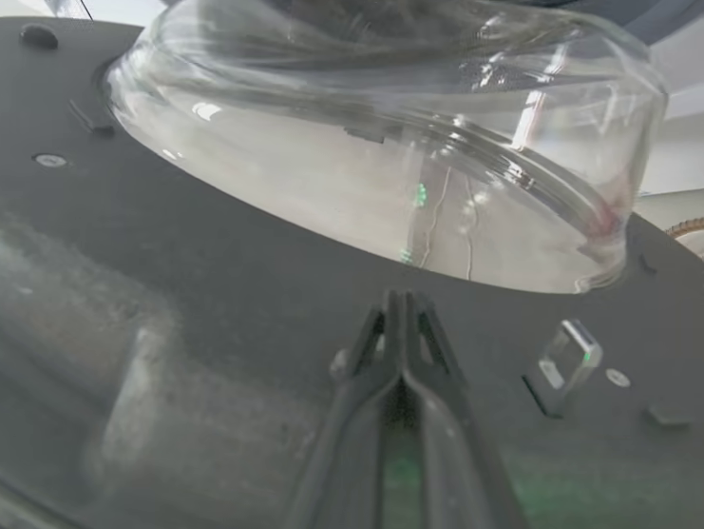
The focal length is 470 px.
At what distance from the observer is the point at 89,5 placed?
1.364 ft

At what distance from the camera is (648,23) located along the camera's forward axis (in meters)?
0.293

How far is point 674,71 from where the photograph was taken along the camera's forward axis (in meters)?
0.334

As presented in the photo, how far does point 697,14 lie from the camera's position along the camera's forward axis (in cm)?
27.4
